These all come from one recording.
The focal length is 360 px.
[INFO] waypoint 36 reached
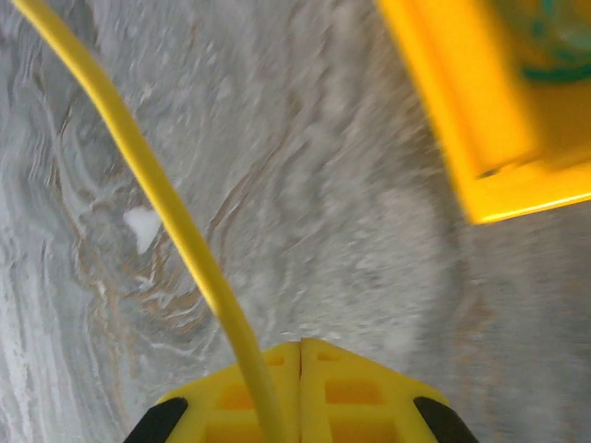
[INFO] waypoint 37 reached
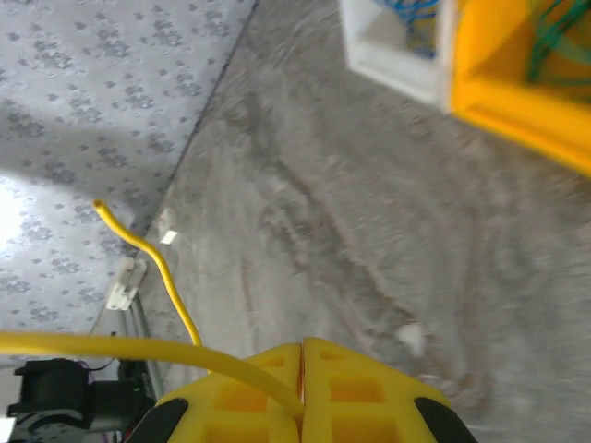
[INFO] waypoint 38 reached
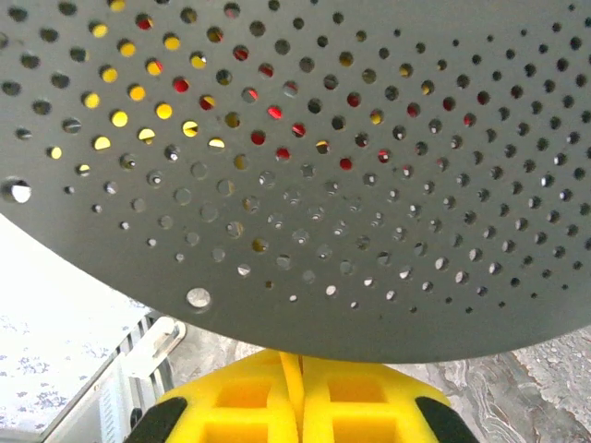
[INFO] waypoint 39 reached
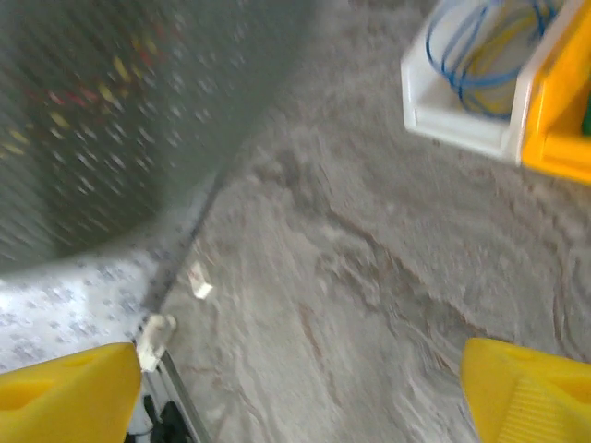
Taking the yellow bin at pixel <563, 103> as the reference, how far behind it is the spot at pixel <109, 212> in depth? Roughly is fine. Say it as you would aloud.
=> thirty-seven centimetres
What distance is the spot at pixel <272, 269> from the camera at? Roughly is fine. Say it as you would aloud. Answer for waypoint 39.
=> forty-nine centimetres
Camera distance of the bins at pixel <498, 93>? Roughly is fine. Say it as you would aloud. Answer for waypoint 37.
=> nineteen centimetres
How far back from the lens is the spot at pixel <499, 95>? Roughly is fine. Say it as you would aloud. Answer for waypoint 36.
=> eleven centimetres
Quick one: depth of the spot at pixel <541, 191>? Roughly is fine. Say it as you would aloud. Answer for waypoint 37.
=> twenty-one centimetres
